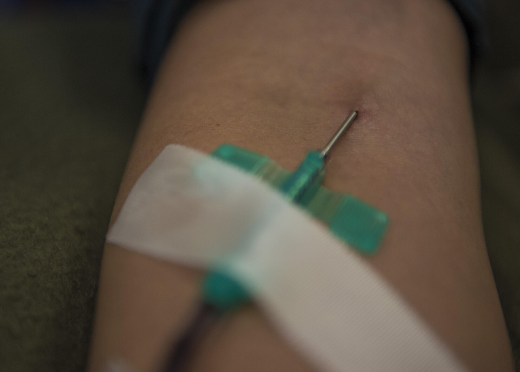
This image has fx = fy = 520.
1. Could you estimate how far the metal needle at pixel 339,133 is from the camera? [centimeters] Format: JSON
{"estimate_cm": 9.8}
